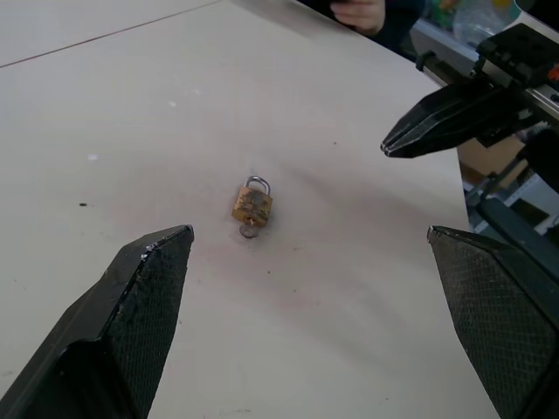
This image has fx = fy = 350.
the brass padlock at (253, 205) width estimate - 2.2 cm
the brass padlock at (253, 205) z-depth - 21.9 cm
